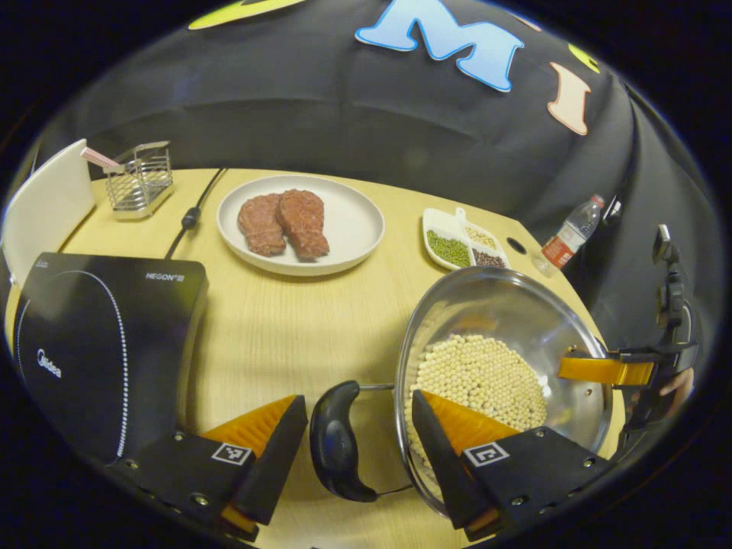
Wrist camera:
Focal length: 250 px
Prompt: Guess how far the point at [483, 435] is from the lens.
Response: roughly 3.1 inches

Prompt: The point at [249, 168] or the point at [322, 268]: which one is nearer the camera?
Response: the point at [322, 268]

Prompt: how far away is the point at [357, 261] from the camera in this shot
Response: roughly 10.2 inches

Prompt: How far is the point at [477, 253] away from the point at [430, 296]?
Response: roughly 9.8 inches

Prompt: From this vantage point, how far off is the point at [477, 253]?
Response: roughly 14.7 inches

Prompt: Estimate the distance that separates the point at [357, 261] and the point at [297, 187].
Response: roughly 8.1 inches

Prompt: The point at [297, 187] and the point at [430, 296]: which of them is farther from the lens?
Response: the point at [297, 187]

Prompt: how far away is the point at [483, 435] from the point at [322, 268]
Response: roughly 7.9 inches

